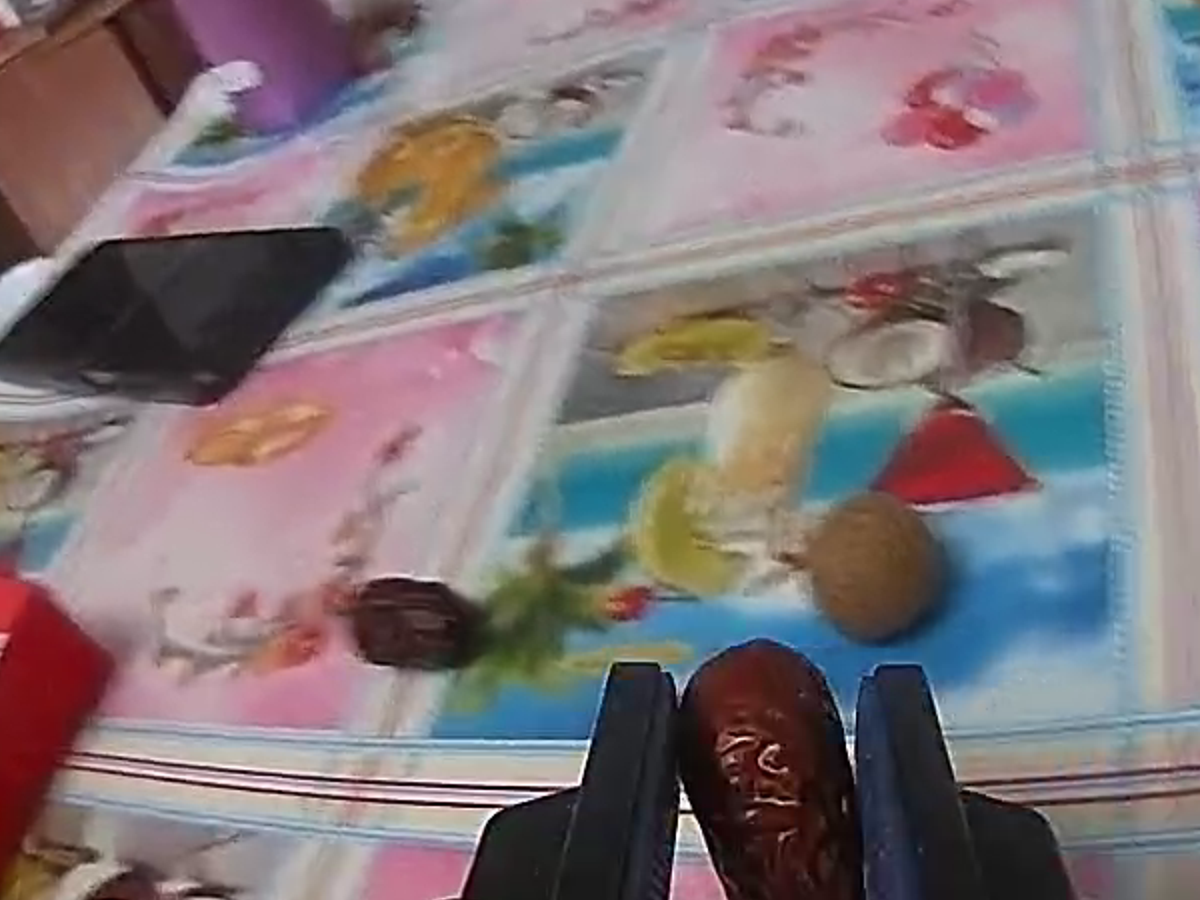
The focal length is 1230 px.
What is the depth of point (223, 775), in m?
0.223
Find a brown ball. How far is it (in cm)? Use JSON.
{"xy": [879, 569], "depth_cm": 18.6}
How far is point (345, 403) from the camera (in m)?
0.312
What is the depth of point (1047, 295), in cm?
24.4
